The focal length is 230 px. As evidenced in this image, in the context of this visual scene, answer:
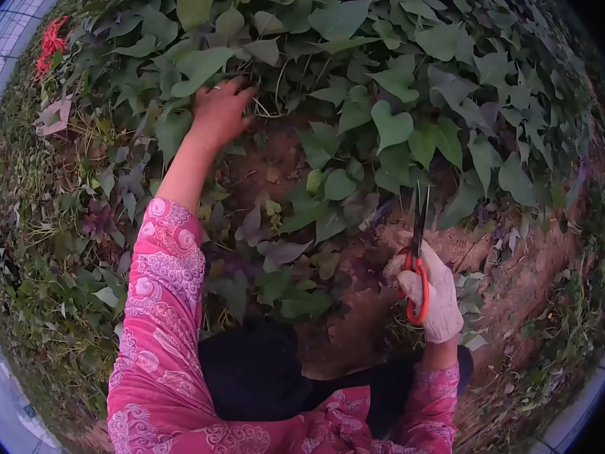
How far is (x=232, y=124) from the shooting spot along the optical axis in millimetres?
303

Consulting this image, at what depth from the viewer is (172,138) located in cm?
27.7

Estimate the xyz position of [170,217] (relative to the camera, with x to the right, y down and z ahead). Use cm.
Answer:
(-15.8, -1.2, 24.7)

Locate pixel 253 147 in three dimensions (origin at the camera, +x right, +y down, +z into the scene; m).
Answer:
(-0.101, -0.166, 0.455)

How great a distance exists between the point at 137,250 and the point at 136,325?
10.3cm

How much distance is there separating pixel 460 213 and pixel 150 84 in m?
0.621

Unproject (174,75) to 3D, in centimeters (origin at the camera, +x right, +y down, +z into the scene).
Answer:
(-20.2, -24.5, 27.3)

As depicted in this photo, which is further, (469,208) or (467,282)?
(467,282)

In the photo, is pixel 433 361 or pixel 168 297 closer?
pixel 168 297

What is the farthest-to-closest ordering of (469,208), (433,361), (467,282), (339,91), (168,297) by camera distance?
(467,282) → (469,208) → (339,91) → (433,361) → (168,297)

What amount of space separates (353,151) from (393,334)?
41.7 centimetres

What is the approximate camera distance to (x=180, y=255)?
0.817 ft

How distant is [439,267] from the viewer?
25.0cm

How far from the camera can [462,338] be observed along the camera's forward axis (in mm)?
439

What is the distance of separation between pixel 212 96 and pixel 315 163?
0.657 ft

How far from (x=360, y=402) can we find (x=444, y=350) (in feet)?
0.604

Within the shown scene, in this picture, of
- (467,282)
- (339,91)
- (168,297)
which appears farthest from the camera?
(467,282)

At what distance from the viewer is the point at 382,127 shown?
248 mm

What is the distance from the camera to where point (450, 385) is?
0.748 ft

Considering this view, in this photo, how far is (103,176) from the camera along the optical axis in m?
0.398

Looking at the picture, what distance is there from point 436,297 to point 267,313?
29.1cm

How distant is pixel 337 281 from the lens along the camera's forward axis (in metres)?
0.470
